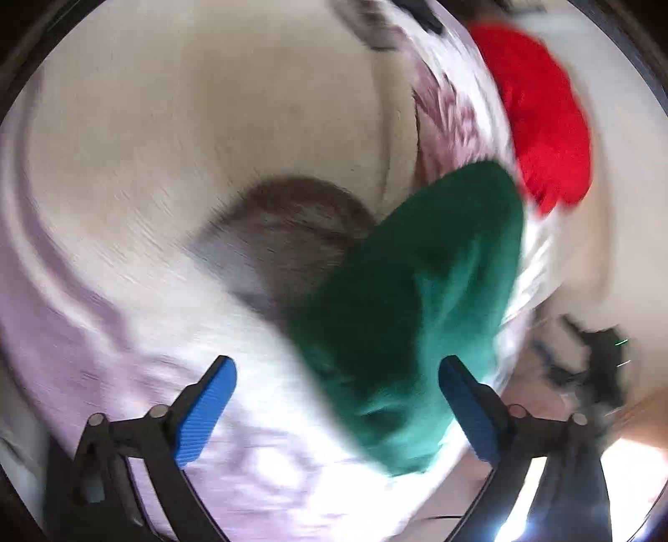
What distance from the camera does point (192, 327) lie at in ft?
0.508

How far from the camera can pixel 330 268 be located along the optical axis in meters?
0.219

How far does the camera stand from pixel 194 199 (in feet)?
0.479

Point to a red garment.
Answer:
(542, 116)

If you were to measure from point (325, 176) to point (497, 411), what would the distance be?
7.92 inches

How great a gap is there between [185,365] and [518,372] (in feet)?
6.300

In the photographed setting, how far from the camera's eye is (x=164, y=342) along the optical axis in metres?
0.144

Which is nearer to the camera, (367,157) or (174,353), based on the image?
(174,353)

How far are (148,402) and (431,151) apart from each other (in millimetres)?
419

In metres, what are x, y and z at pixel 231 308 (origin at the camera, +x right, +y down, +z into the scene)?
(-0.074, 0.021, 0.173)

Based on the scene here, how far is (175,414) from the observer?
6.3 cm

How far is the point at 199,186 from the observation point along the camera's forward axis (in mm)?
146

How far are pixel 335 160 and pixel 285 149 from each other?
48 mm

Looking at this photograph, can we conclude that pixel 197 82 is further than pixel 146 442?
Yes

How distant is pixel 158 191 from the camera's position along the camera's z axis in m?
0.129

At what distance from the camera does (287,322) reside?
0.204 metres

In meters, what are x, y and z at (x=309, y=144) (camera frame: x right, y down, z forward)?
(-0.021, -0.111, 0.192)

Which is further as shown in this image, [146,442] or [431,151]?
[431,151]
